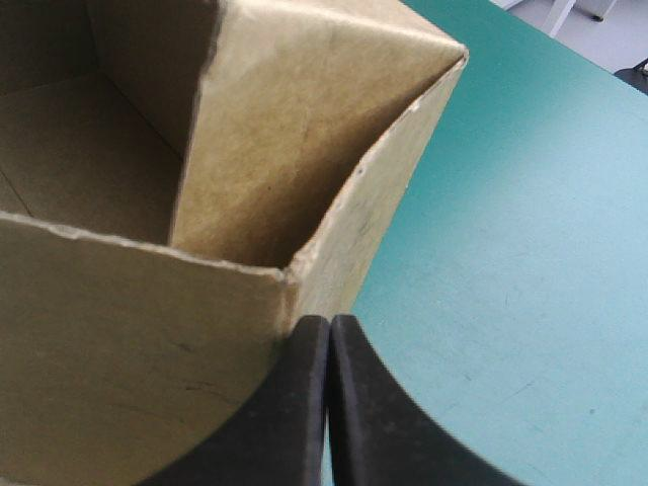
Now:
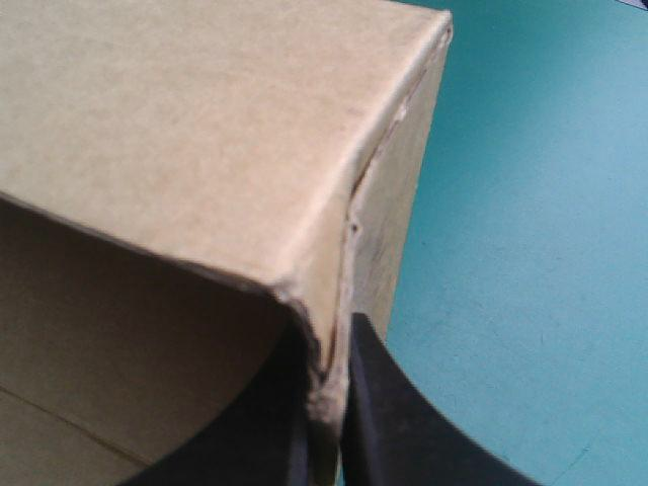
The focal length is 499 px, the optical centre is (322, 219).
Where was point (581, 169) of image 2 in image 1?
[553, 187]
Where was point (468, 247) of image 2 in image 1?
[457, 224]
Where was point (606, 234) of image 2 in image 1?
[566, 237]
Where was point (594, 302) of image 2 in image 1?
[550, 283]
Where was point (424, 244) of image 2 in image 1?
[422, 214]
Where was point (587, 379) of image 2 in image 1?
[537, 336]
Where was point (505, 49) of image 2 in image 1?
[505, 84]
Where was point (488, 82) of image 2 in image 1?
[488, 106]
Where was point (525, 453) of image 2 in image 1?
[484, 377]
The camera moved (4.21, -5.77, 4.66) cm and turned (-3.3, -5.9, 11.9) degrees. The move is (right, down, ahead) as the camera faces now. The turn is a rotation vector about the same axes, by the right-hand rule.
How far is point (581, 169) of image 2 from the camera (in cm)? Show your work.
In image 1: (553, 187)
Lens distortion: small
With the camera's turn undone = (553, 187) rotated by (3.3, 5.9, -11.9) degrees = (605, 100)
Disparity in y = 100 - 169 = -69 px
Pixels from centre = 100 - 219 = -119 px
Depth = (focal length × move down - pixels from centre × move ahead) / disparity = (499 × (-5.77) - (-119) × 4.66) / (-69) = (-2879.23 - (-554.54)) / (-69) = -2324.69 / (-69) = 33.7 cm
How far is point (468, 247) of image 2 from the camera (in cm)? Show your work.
In image 1: (457, 224)
Lens distortion: small
With the camera's turn undone = (457, 224) rotated by (3.3, 5.9, -11.9) degrees = (509, 161)
Disparity in y = 161 - 247 = -86 px
Pixels from centre = 161 - 219 = -58 px
Depth = (focal length × move down - pixels from centre × move ahead) / disparity = (499 × (-5.77) - (-58) × 4.66) / (-86) = (-2879.23 - (-270.28)) / (-86) = -2608.95 / (-86) = 30.3 cm
